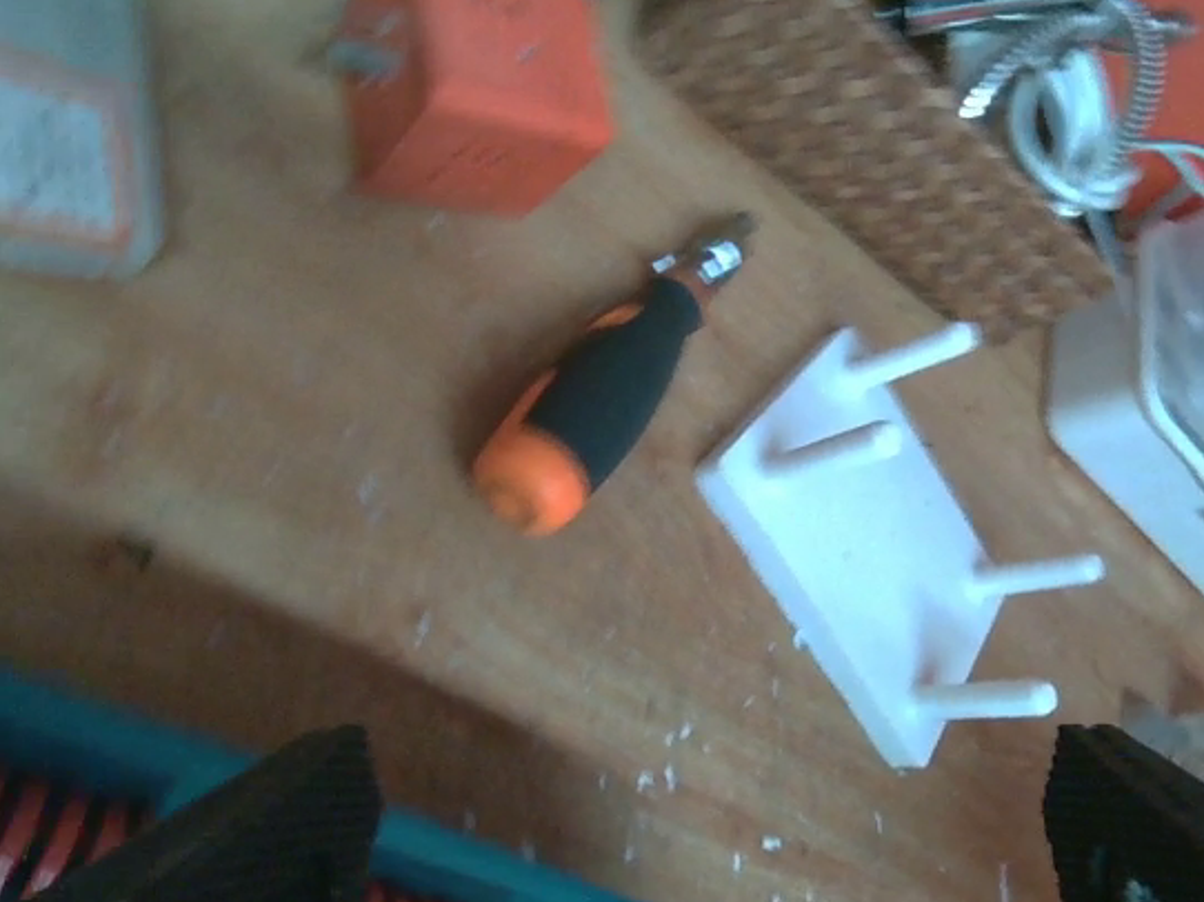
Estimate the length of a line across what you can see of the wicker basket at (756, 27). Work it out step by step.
Physical span ≈ 8.0 cm
Opposite edges: (807, 197), (932, 72)
Span in pixels = √((932 - 807)² + (197 - 72)²) = 177 px
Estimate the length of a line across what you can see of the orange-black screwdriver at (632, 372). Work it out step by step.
Physical span ≈ 3.2 cm
Opposite edges: (586, 335), (662, 396)
Span in pixels = √((662 - 586)² + (396 - 335)²) = 97 px
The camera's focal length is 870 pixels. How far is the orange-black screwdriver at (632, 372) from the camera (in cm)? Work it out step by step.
Depth = focal length × physical span / span in pixels = 870 × 3.2 / 97 = 28.7 cm
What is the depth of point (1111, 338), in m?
0.524
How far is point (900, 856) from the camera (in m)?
0.359
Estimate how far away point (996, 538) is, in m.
0.472
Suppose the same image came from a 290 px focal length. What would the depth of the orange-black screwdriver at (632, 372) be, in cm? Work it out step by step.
Depth = focal length × physical span / span in pixels = 290 × 3.2 / 97 = 9.6 cm
